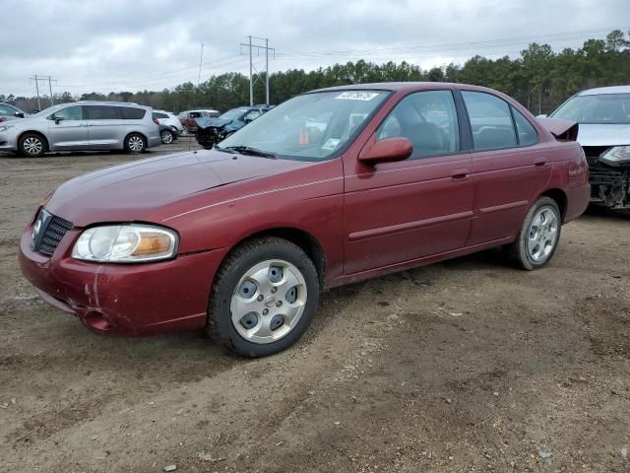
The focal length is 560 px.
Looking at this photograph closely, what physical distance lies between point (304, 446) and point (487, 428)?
857 mm

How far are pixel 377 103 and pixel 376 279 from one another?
1.53 metres

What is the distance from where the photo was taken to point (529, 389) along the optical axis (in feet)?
9.57

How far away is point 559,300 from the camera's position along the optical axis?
425 centimetres

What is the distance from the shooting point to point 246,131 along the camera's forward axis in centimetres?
438

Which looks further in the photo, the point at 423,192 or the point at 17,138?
the point at 17,138

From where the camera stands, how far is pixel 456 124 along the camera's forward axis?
420 centimetres

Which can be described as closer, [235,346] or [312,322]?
[235,346]

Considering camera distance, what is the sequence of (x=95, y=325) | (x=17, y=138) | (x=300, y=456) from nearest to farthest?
(x=300, y=456), (x=95, y=325), (x=17, y=138)

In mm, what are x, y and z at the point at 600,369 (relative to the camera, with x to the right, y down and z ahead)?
(1623, 751, 3160)

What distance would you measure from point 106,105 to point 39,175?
526cm

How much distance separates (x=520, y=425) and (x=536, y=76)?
62710 millimetres

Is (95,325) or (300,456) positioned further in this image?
(95,325)

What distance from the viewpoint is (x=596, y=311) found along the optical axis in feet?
13.1

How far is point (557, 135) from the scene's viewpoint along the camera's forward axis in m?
5.24

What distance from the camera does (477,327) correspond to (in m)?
3.72

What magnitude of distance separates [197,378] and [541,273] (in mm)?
3282

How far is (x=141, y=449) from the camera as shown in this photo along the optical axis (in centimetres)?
242

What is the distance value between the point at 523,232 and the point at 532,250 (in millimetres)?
277

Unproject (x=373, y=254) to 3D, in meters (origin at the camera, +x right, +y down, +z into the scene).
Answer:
(0.39, 0.12, 3.66)

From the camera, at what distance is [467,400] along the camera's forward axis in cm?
281

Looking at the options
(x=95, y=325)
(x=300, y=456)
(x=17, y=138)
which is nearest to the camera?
(x=300, y=456)

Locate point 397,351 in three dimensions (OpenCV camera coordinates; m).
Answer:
(0.49, 0.69, 3.35)
